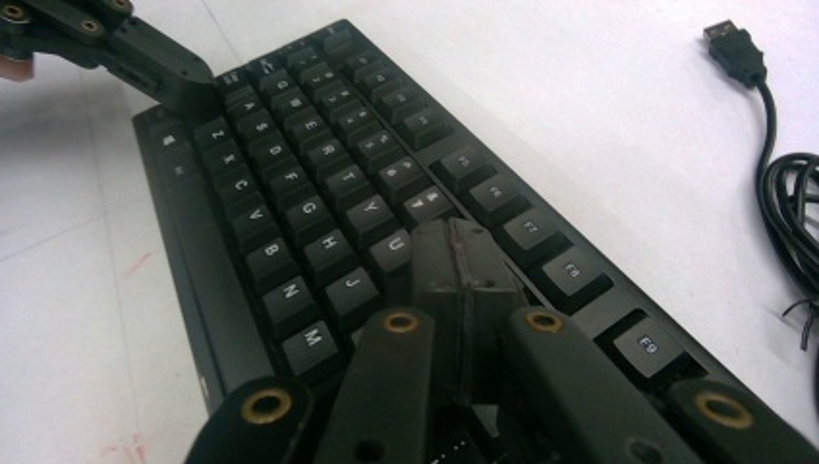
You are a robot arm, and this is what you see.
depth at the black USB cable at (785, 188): 15.4 cm
